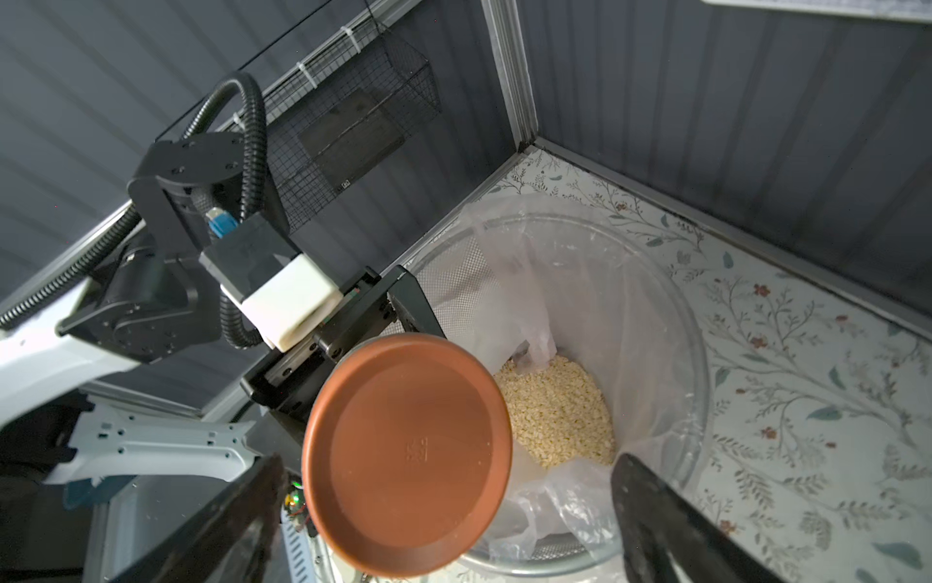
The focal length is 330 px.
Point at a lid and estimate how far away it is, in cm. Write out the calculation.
Position in the image: (406, 460)
Edge pixels: (304, 443), (509, 467)
Apparent span = sqrt((509 - 304)^2 + (467 - 443)^2) = 206 px
True span ≈ 7.7 cm
Depth = focal length * true span / apparent span = 330 * 7.7 / 206 = 12.3 cm
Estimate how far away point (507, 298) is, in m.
0.388
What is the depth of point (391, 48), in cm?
55.8
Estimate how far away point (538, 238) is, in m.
0.296
